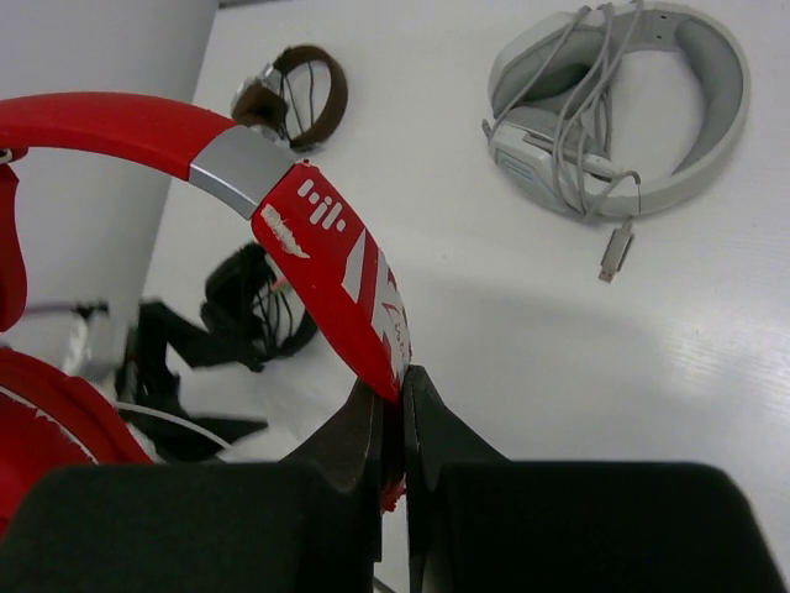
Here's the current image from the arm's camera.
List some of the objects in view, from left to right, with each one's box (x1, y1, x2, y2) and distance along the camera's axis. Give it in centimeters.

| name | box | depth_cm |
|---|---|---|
| brown headphones | [231, 44, 348, 152] | 67.5 |
| white headphones | [484, 0, 750, 219] | 39.2 |

